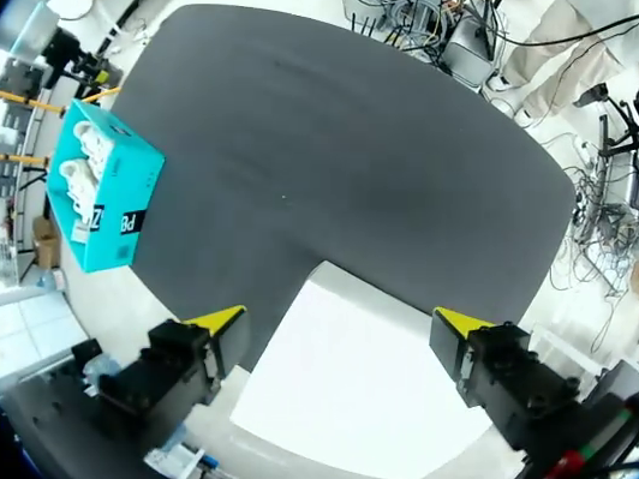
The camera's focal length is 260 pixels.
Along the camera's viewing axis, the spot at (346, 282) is 34 centimeters out.
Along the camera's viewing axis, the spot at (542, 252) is 35 centimeters out.
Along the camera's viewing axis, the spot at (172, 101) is 45 centimeters out.
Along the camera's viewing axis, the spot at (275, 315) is 45 centimeters out.
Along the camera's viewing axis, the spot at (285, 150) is 41 centimeters out.
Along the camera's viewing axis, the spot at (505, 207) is 36 centimeters out.
